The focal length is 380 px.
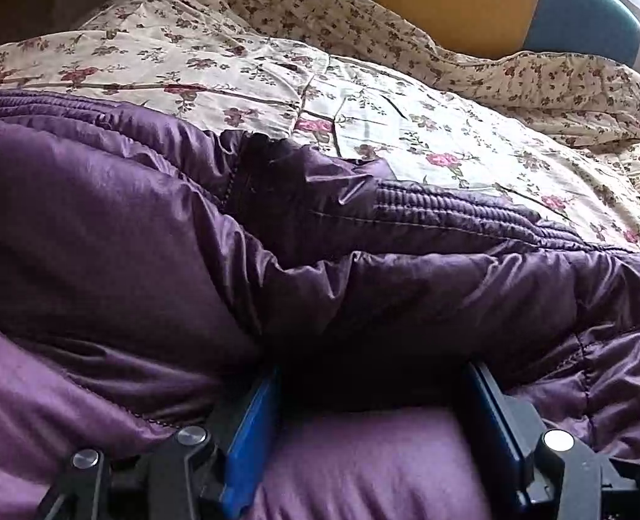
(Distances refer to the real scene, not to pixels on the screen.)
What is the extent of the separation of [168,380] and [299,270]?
4.8cm

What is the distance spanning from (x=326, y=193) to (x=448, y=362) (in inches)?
2.50

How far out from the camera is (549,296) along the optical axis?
106 mm

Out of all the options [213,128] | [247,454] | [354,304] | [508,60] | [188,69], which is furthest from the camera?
[508,60]

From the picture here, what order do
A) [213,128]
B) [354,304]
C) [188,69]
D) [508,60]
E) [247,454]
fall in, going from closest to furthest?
1. [247,454]
2. [354,304]
3. [213,128]
4. [188,69]
5. [508,60]

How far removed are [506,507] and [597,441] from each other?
4.8cm

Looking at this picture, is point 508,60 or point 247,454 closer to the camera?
point 247,454

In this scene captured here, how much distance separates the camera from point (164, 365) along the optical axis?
9.6 cm

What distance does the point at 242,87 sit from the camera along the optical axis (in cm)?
26.3

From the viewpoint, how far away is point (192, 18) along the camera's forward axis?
1.709ft

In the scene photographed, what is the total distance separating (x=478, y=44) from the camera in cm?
73.7

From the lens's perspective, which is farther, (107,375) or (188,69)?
(188,69)

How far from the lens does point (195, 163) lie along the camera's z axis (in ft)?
0.377

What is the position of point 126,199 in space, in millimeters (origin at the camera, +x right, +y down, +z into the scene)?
(-52, -16, 91)

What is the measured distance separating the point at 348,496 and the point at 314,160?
98 millimetres

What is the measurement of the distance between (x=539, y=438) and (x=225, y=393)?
0.082m

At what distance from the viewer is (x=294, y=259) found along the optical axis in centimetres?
11.4

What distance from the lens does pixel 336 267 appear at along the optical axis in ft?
0.356

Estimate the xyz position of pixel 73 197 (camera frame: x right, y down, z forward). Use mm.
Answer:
(-66, -17, 85)

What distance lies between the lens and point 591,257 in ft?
0.376

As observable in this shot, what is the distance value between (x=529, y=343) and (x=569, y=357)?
16mm

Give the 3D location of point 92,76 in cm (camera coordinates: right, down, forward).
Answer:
(-18.5, -14.4, 23.6)

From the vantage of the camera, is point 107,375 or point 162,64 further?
point 162,64
